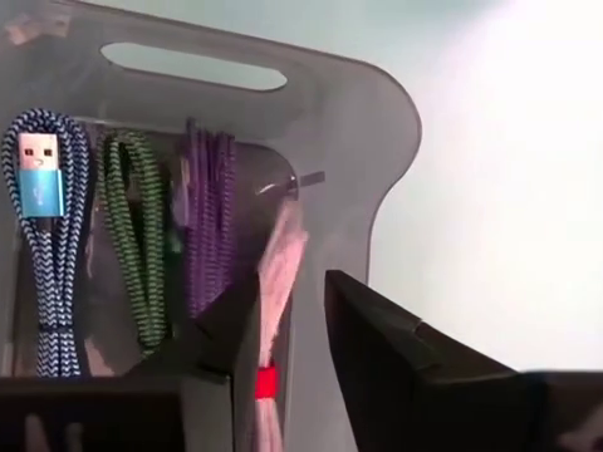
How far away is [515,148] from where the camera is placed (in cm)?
25.4

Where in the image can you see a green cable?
(135, 239)

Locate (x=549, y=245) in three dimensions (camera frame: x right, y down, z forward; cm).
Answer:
(14.8, 1.2, 25.9)

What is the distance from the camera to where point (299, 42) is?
19.9cm

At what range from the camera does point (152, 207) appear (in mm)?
157

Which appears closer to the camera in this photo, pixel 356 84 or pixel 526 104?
pixel 356 84

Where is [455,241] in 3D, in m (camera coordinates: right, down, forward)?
(0.082, 0.008, 0.230)

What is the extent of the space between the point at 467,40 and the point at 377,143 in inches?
5.71

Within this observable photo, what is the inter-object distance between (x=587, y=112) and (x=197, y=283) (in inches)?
10.64

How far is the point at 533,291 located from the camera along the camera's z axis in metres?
0.251

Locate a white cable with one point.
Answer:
(284,271)

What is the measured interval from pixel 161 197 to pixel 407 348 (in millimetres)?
123

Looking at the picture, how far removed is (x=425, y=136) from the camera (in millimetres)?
228

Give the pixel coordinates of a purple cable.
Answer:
(205, 220)

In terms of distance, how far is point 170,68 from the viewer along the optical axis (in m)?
0.155

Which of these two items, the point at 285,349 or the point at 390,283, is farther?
the point at 390,283

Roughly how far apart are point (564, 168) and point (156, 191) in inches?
9.74

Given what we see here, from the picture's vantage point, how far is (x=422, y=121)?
0.748 feet

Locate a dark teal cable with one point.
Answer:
(45, 239)

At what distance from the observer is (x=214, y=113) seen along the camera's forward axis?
0.521 feet

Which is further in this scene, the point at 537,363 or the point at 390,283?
the point at 537,363
